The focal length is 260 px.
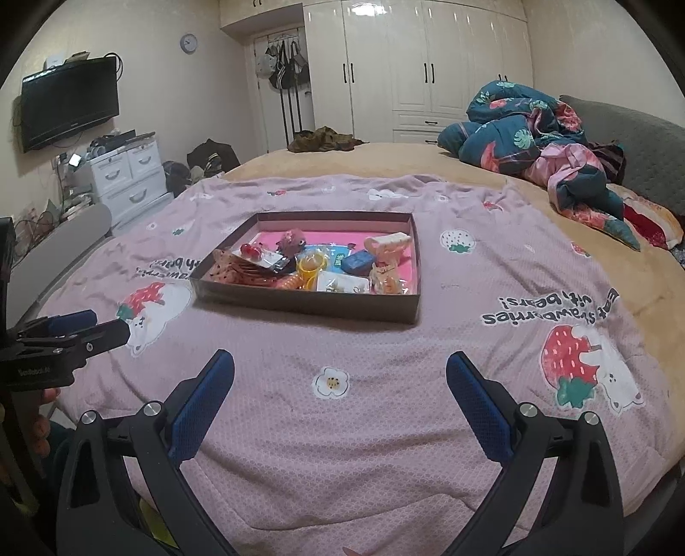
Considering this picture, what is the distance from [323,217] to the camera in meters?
0.478

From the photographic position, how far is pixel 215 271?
0.333 m

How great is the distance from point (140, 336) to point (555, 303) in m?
0.563

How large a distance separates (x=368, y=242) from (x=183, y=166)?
1971 mm

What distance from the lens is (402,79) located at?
6.472 ft

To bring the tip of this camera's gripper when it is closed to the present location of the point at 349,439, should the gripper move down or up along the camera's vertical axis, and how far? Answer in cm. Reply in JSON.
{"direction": "down", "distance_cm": 8.6}

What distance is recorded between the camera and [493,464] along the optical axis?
13.7 centimetres

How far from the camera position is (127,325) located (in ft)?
0.461

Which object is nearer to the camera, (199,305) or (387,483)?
(387,483)

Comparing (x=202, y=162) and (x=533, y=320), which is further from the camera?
(x=202, y=162)

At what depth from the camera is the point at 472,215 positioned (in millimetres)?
475

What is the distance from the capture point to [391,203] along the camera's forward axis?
0.541m

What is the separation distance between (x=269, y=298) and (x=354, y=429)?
18.1cm

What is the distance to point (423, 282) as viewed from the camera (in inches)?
13.13

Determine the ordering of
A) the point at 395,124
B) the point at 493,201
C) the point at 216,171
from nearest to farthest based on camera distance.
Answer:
the point at 493,201 → the point at 216,171 → the point at 395,124

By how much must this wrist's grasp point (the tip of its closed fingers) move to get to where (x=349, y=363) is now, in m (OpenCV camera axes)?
(0.008, 0.043, 0.116)

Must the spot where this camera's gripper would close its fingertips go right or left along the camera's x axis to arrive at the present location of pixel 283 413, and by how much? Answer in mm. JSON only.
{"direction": "left", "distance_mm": 50}

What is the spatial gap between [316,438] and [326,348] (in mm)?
100

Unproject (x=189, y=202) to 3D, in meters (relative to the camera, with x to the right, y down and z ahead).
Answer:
(-0.471, -0.243, 0.697)

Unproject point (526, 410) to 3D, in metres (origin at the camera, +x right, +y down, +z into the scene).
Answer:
(0.059, 0.041, 0.060)

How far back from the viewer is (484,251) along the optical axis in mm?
369

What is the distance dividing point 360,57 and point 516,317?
277.5 centimetres

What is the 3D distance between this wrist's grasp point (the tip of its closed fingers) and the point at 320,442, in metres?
0.102

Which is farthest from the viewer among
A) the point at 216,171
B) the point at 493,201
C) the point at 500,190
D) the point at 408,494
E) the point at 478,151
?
the point at 216,171

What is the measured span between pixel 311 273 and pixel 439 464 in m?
0.256

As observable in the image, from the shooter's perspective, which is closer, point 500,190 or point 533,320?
point 533,320

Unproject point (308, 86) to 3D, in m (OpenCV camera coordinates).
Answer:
(-0.389, -2.410, 2.594)
